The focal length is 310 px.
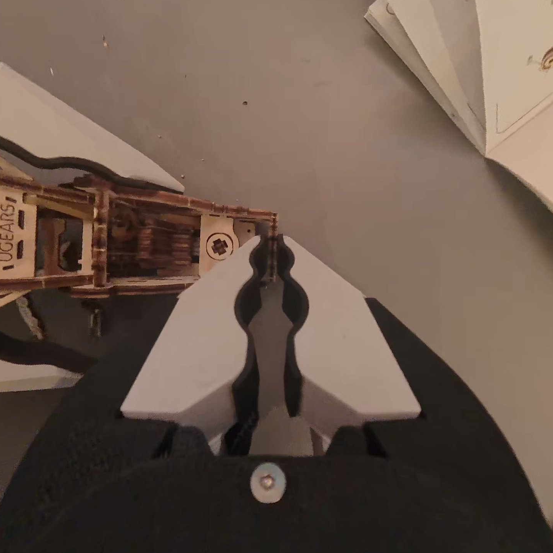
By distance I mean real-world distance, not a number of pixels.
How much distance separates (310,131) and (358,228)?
0.05 meters

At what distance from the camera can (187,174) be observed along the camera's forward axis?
0.16m

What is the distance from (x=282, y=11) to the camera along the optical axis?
149 millimetres

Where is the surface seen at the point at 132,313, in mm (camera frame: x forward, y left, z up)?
(169, 79, -20)

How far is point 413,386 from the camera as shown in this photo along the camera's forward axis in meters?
0.07

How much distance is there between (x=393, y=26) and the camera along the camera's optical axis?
0.463 ft

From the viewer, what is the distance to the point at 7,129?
8.8cm

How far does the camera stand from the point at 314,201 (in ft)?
0.51

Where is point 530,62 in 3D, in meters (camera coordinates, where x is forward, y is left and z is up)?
(0.121, -0.100, 0.085)

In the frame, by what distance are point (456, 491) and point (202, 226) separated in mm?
121

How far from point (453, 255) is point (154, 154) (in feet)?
0.53

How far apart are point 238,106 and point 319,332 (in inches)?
5.04

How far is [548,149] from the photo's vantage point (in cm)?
13.7

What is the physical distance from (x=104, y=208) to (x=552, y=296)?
0.20 meters

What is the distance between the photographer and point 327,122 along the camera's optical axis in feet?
0.50

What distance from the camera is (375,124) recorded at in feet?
0.49

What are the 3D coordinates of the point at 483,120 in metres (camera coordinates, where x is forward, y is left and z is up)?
(0.142, -0.095, 0.072)

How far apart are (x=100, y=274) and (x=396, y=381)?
0.10 metres
